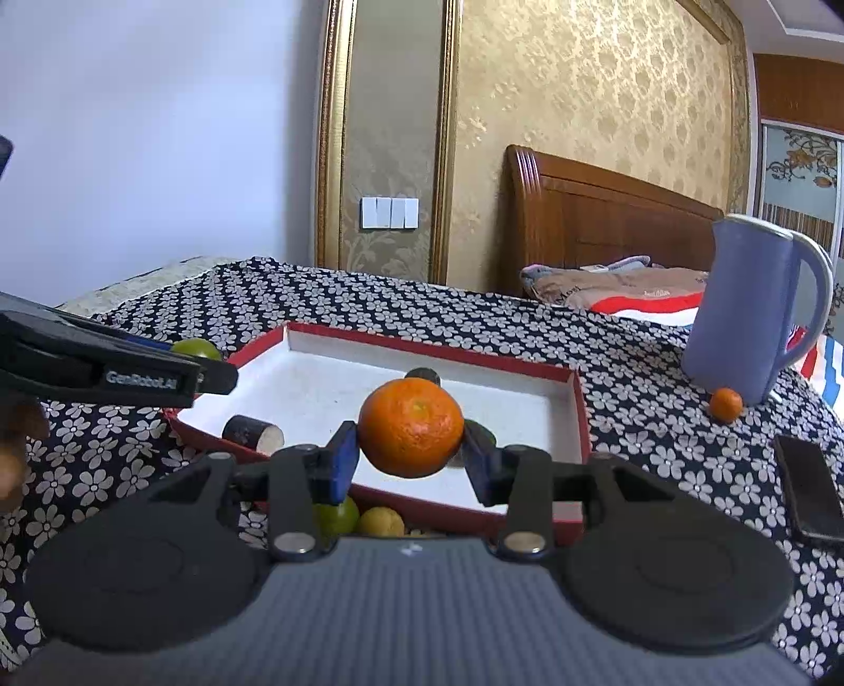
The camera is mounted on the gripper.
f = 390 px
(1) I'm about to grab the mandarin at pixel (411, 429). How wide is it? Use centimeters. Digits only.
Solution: 3.8
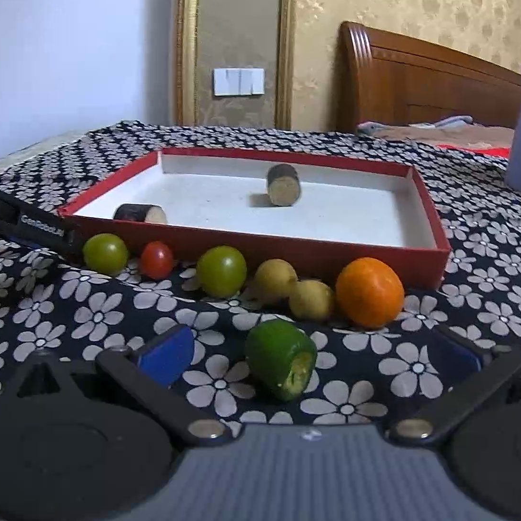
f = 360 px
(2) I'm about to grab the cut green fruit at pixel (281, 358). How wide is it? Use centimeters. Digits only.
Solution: 3.5
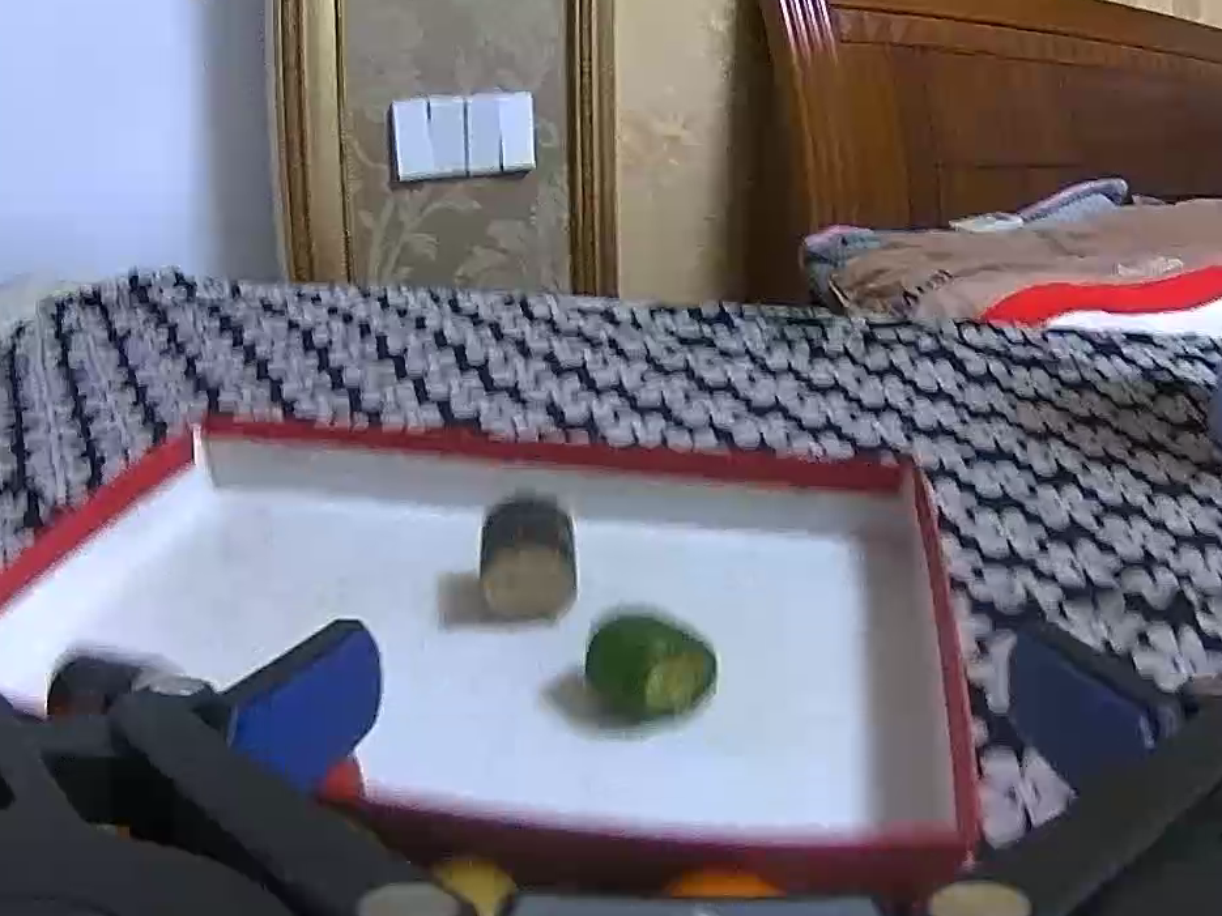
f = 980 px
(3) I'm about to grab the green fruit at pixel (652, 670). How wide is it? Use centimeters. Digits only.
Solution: 4.0
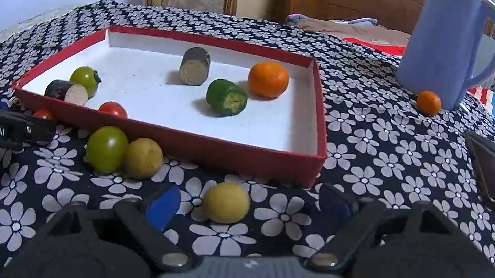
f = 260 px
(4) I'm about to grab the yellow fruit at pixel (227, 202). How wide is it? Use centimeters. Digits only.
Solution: 2.9
